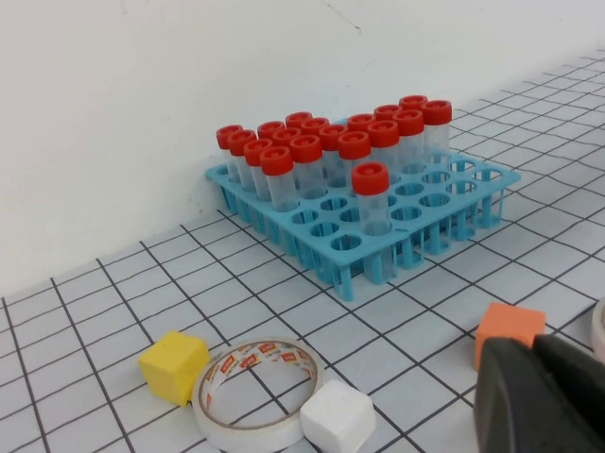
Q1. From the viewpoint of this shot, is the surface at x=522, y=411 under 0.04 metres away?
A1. no

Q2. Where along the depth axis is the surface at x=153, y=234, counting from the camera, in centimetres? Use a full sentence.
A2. From the viewpoint of this photo, the surface at x=153, y=234 is 65.0 centimetres away.

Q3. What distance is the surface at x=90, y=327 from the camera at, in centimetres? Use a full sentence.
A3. From where the picture was taken, the surface at x=90, y=327 is about 51.2 centimetres away.

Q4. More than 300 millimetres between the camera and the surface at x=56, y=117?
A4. yes

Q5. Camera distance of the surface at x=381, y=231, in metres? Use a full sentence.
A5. The camera sees the surface at x=381, y=231 at a depth of 0.479 metres.

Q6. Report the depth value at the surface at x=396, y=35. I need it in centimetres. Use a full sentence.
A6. From where the picture was taken, the surface at x=396, y=35 is about 75.2 centimetres away.

